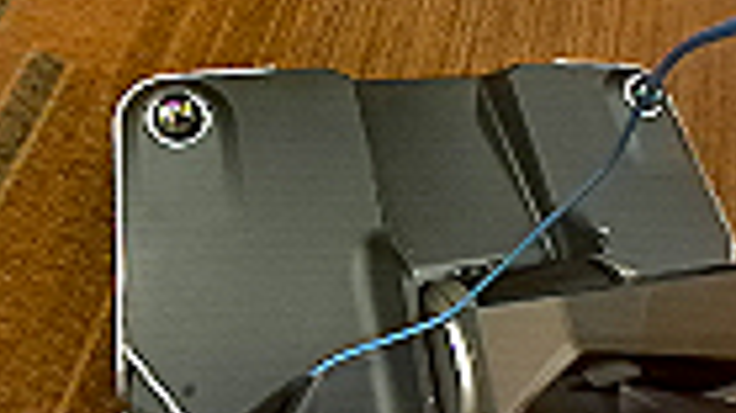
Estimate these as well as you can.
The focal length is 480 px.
Query: Estimate how far point (39, 13) lies from point (563, 182) in the physical scene. In inches, please.
Result: 29.9
Query: From where this photo was taken, how far away is point (71, 240)? In inches, please.
Result: 25.9
Query: Under 30 inches from the camera, point (510, 92)? Return a boolean.
Result: True
Query: Checking: how far is point (510, 320) from my camera right now? In inches, please.
Result: 12.6
Query: how far between point (510, 320) and point (510, 92)
In inches, please.
Result: 12.8
Query: which of point (214, 161) and point (563, 182) does the camera see from farther away
Result: point (563, 182)
Query: Find the distance between point (537, 76) and the camera. In inches, please.
Result: 22.4
